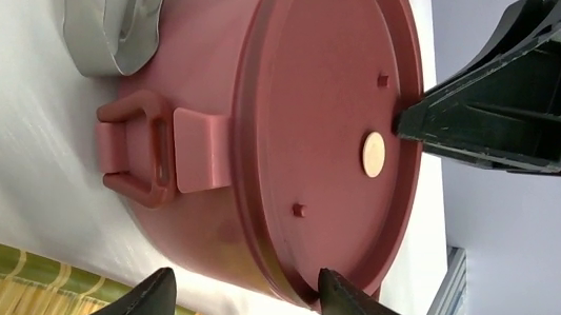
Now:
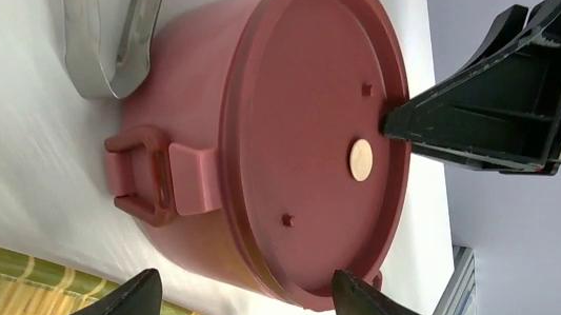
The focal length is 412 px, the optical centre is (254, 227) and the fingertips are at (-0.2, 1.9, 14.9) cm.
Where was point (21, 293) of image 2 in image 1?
[10, 292]
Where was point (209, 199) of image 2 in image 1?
[218, 173]
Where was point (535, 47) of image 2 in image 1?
[554, 45]
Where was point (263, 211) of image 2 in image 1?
[276, 195]
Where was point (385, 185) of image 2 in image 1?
[395, 184]
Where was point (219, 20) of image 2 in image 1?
out of view
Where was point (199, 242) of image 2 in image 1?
[199, 231]
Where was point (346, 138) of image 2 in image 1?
[360, 130]
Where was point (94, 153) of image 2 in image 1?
[90, 135]
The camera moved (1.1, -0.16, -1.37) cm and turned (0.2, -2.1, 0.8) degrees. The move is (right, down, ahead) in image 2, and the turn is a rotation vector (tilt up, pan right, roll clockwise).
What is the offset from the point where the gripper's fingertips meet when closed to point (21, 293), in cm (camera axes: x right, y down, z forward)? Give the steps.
In image 1: (10, 292)
Lens distortion: small
Corrected for the turn = (10, 292) rotated by (-0.2, 2.1, -0.8) degrees = (31, 295)
Disparity in x = 31 - 21 = 10 px
Pixels from centre = 31 - 254 = -223 px
Depth = (focal length * move right - pixels from centre * move ahead) / disparity = (412 * 1.1 - (-223) * (-1.37)) / 10 = (453.2 - 305.51) / 10 = 147.69 / 10 = 14.8 cm
Right of the camera = (x - centre x) * depth / focal length = (21 - 254) * 14.8 / 412 = -8.4 cm
Down from the camera = (y - centre y) * depth / focal length = (293 - 227) * 14.8 / 412 = 2.4 cm
Offset = (right, down, depth) - fingertips = (-8.4, 2.4, 14.8) - (-0.2, 1.9, 14.9) = (-8.2, 0.5, -0.1) cm
Between the fingers? no
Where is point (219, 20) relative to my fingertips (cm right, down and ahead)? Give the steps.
In image 1: out of view, so can't triangulate
Estimated depth ~ 14.3 cm
Right of the camera = (x - centre x) * depth / focal length = (219 - 254) * 14.3 / 412 = -1.2 cm
Down from the camera = (y - centre y) * depth / focal length = (20 - 227) * 14.3 / 412 = -7.2 cm
Offset = (right, down, depth) - fingertips = (-1.2, -7.2, 14.3) - (-0.2, 1.9, 14.9) = (-1.0, -9.1, -0.6) cm
Between the fingers? no
